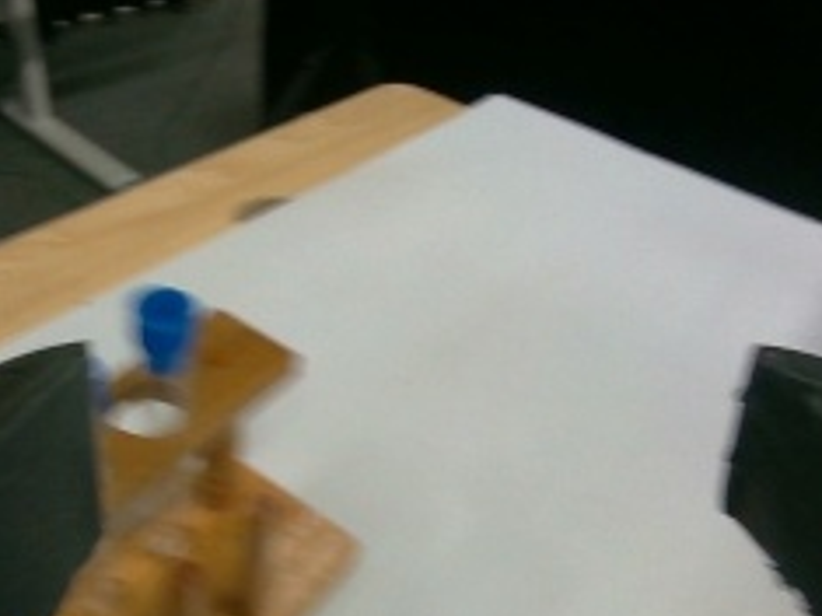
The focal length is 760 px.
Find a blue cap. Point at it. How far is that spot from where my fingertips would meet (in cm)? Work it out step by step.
Where the fingertips would meet: at (407, 408), depth ≈ 11.4 cm
Blue cap: at (166, 306), depth ≈ 18.9 cm
Forward = object depth - fingertip depth = 18.9 - 11.4 = 7.5 cm
Right of the fingertips ≈ -5.3 cm
Down from the fingertips ≈ -2.0 cm
Distance = sqrt(forward^2 + right^2 + down^2) = sqrt(7.5^2 + (-5.3)^2 + (-2.0)^2) = 9.4 cm
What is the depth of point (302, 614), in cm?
25.7
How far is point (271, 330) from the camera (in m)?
0.38
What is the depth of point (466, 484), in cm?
31.6
